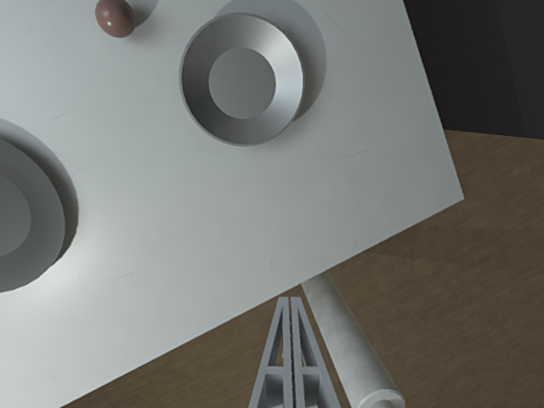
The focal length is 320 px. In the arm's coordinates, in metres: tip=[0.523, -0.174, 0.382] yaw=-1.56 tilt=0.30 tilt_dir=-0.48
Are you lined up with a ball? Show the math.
Ball: pixel (116, 18)
Going straight down, the gripper lands at: (245, 162)
Offset right in the picture: about -0.129 m
Offset up in the picture: about 0.159 m
Picture right, in the arm's axes = (cos(yaw), sin(yaw)) = (cos(-1.56), sin(-1.56)) = (0.011, -1.000)
Picture up, in the arm's axes = (-sin(yaw), cos(yaw)) = (1.000, 0.011)
Move = offset right * picture right + offset up * picture up = -0.129 * (0.011, -1.000) + 0.159 * (1.000, 0.011) = (0.158, 0.131) m
Target = tip + move = (0.523, -0.174) + (0.158, 0.131) = (0.681, -0.043) m
Length of the move = sqrt(0.158^2 + 0.131^2) = 0.205 m
Lined up (within 0.02 m)? 0.205 >= 0.02, so no
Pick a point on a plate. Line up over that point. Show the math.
Plate: pixel (241, 79)
Going straight down, the gripper lands at: (245, 162)
Offset right in the picture: about -0.001 m
Offset up in the picture: about 0.103 m
Picture right, in the arm's axes = (cos(yaw), sin(yaw)) = (cos(-1.56), sin(-1.56)) = (0.011, -1.000)
Picture up, in the arm's axes = (-sin(yaw), cos(yaw)) = (1.000, 0.011)
Move = offset right * picture right + offset up * picture up = -0.001 * (0.011, -1.000) + 0.103 * (1.000, 0.011) = (0.103, 0.002) m
Target = tip + move = (0.523, -0.174) + (0.103, 0.002) = (0.626, -0.172) m
Length of the move = sqrt(0.103^2 + 0.002^2) = 0.103 m
Lined up before moving (within 0.02 m)? 0.103 >= 0.02, so no
